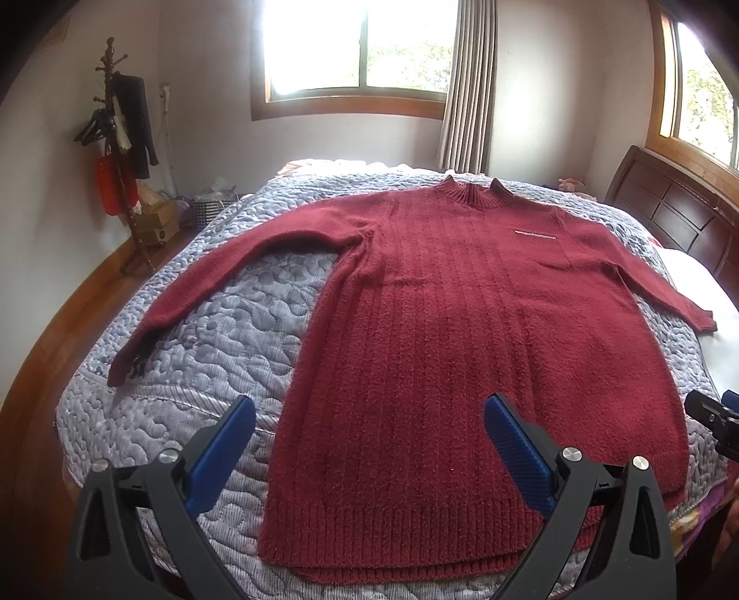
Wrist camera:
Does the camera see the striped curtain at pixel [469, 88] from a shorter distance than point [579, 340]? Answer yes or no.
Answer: No
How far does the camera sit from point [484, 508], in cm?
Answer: ~16.1 cm
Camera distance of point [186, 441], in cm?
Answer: ~17.2 cm
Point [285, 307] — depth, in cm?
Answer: ~27.6 cm
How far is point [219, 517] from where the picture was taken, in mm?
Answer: ~147 mm
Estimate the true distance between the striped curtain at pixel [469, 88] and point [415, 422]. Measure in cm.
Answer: ~194.3 cm
